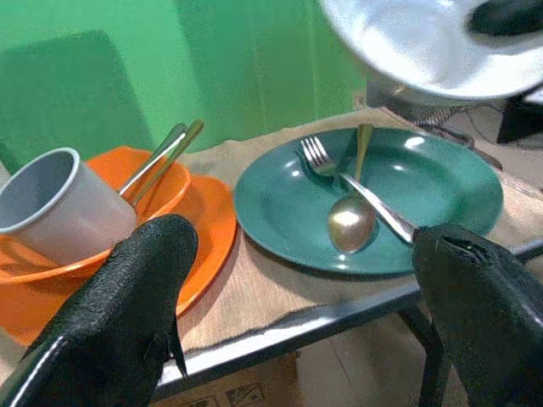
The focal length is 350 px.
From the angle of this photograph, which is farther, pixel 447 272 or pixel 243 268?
pixel 243 268

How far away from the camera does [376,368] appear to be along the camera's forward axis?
2.791ft

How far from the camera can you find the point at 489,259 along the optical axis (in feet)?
0.236

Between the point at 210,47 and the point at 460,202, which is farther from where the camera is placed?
the point at 210,47

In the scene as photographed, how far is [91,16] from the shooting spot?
37.9 centimetres

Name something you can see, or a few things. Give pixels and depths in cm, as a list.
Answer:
- fork (383, 211): 30.1 cm

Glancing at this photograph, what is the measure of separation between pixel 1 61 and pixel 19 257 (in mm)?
255

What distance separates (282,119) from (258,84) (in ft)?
0.204

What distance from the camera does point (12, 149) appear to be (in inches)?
16.95

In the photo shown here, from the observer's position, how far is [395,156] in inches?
13.99

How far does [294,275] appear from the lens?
0.903 feet

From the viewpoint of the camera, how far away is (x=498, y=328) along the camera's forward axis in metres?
0.066

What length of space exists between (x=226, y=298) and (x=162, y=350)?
200 millimetres

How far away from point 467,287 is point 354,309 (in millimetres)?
185

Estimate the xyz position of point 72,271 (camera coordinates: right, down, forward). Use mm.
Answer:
(-135, 46, 229)

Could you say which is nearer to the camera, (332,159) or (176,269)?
(176,269)

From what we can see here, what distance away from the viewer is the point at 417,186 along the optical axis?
0.328 meters

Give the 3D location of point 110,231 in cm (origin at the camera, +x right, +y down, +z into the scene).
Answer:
(-12.6, 2.2, 26.5)
